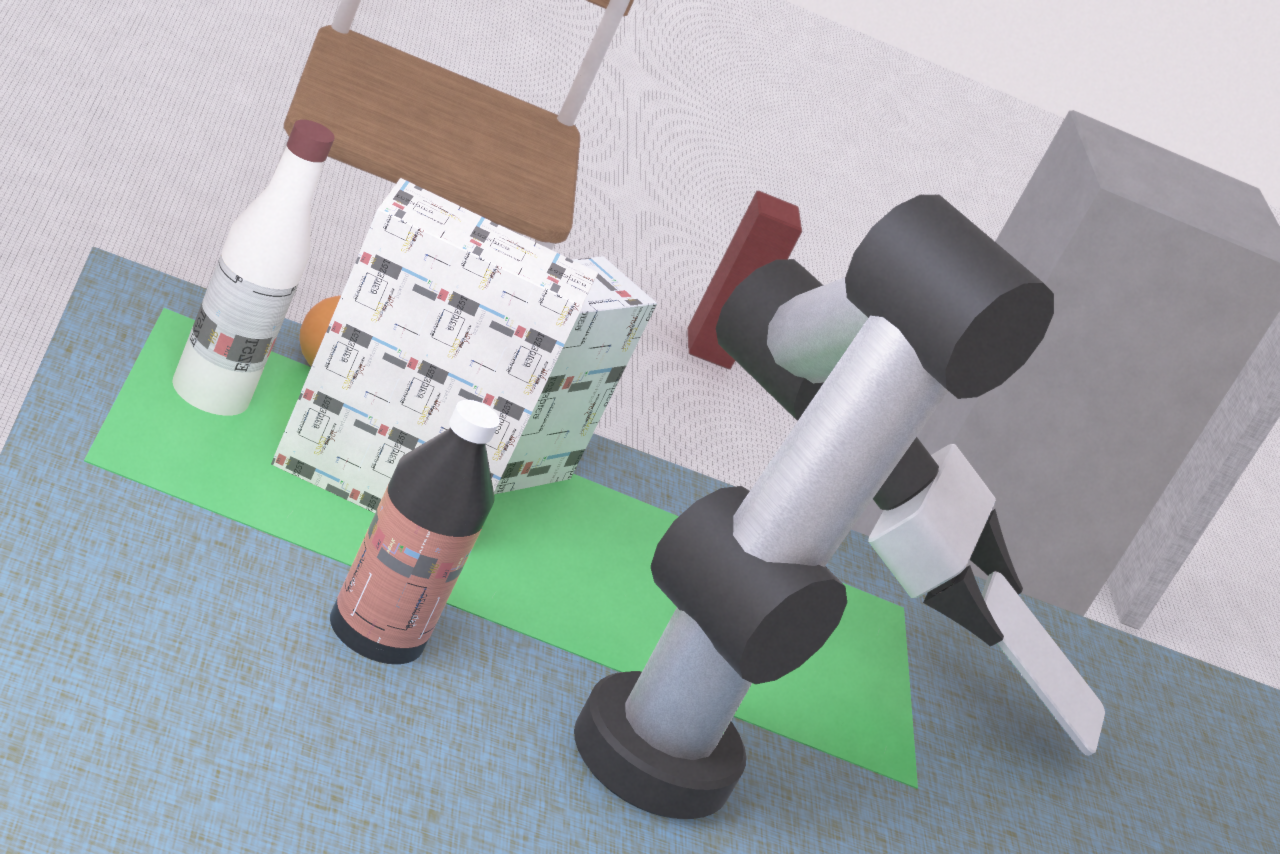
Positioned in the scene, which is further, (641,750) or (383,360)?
(383,360)

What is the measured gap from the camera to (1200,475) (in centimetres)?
410.0

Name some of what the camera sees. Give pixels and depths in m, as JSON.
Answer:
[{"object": "box", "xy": [429, 343], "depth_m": 1.690}]

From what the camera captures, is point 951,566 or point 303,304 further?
point 303,304

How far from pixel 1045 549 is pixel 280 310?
165.4cm

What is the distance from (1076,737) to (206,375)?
2.349 ft

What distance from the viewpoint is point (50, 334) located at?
353.8 centimetres

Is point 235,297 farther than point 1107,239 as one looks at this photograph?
No

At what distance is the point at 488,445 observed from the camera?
171.8 cm

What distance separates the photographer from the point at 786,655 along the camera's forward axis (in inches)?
61.55

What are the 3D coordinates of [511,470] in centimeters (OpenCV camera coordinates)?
(-9.9, 3.4, 184.4)

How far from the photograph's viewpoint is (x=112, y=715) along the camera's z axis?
4.784 feet

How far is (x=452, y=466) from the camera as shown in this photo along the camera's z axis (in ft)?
5.10

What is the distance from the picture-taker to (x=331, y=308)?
1.86 m

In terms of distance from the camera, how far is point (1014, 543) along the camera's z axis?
317.0 centimetres

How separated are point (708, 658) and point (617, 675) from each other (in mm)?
110

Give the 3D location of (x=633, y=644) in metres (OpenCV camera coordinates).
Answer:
(-0.005, 0.160, 1.759)

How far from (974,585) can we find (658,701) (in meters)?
0.33
